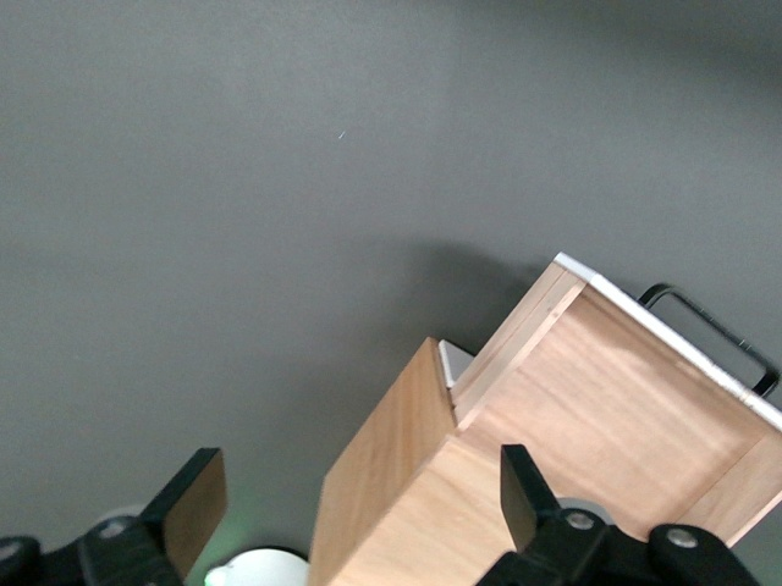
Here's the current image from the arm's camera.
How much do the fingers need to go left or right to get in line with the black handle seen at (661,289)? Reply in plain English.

0.248 m to the right, more or less.

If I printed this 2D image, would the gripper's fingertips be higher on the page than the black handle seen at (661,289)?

No.

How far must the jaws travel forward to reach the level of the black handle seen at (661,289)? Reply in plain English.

About 0.262 m along the axis.

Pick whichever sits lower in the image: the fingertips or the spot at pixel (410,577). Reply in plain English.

The spot at pixel (410,577) is lower in the image.

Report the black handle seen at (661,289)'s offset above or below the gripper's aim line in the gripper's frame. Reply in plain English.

Roughly 0.047 m up.

